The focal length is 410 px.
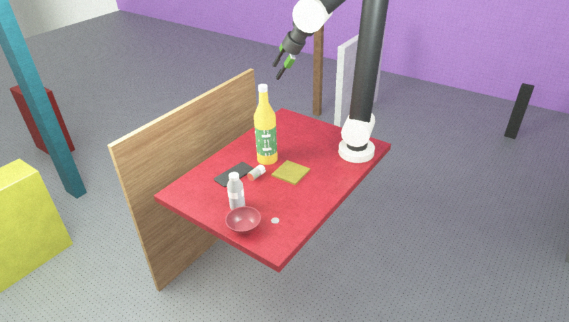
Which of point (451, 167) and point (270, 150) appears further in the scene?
point (451, 167)

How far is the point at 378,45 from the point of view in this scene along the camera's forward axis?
4.186ft

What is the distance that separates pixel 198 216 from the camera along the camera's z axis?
1308 millimetres

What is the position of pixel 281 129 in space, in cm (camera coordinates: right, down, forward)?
(-1.3, -13.0, 171.5)

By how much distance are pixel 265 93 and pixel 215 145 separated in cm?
53.7

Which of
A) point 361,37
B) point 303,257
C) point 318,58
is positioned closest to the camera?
point 361,37

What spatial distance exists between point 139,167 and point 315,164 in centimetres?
64.8

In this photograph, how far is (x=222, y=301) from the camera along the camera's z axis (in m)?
1.801

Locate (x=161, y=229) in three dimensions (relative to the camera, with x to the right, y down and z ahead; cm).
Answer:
(-51.6, 28.5, 172.3)

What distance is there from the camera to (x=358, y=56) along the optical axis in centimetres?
131.2

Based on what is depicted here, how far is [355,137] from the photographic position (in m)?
1.459

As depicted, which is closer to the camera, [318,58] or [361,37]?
[361,37]

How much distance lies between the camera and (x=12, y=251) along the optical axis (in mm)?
1849

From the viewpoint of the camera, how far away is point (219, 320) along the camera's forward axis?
1.728 m

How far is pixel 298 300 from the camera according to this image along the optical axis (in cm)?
179.3

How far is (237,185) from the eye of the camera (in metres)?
1.269

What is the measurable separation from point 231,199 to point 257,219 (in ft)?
0.344

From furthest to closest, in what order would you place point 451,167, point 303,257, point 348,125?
point 451,167
point 303,257
point 348,125

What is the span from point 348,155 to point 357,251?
0.695 m

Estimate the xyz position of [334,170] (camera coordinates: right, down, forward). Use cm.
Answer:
(18.0, 3.3, 148.2)

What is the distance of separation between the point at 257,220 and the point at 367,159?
49.6 cm

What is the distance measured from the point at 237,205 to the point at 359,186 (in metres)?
1.250

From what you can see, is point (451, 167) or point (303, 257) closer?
point (303, 257)
